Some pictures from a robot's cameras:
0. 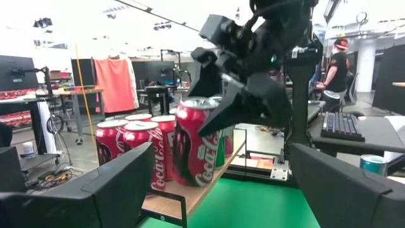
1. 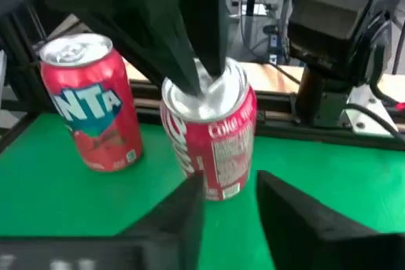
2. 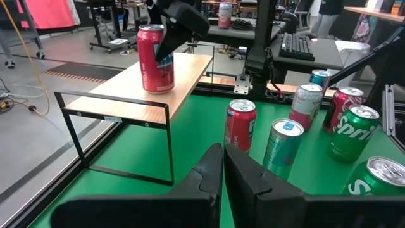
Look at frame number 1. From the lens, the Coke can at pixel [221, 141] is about 15.6 centimetres away.
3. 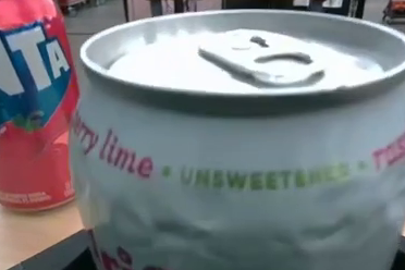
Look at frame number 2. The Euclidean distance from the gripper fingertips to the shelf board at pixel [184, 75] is 41.5 centimetres.
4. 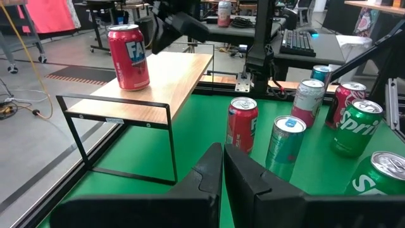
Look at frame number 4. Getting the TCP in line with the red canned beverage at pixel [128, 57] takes 15.4 centimetres left and 2.7 centimetres up.
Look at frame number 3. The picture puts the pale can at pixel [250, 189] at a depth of 4.9 centimetres.
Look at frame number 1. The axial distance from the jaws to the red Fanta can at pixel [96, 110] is 10.6 centimetres.
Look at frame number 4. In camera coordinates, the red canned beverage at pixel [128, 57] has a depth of 38.3 centimetres.
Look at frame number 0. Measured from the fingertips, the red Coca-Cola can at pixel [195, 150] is 16.7 centimetres away.
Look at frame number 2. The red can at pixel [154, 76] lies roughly 30.9 centimetres from the fingertips.
